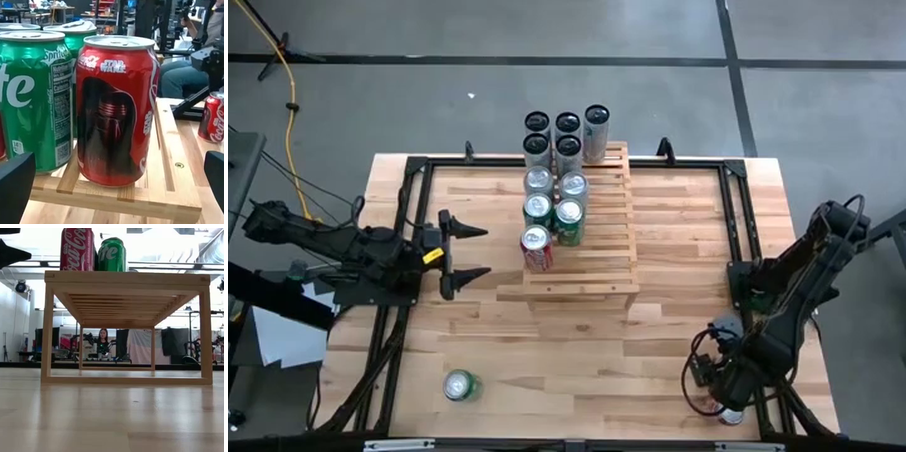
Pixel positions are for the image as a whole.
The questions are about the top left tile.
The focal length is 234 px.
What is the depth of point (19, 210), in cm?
9.2
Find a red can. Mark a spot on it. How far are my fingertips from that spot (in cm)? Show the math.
Where the fingertips would meet: at (122, 163), depth ≈ 11.0 cm
Red can: at (114, 109), depth ≈ 16.3 cm
Forward = object depth − fingertip depth = 16.3 − 11.0 = 5.3 cm
Right of the fingertips ≈ -0.1 cm
Down from the fingertips ≈ -2.8 cm
Straight-line distance = √(forward² + right² + down²) = √(5.3² + (-0.1)² + (-2.8)²) = 6.0 cm
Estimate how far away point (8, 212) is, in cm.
8.2
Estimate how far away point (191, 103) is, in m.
0.720
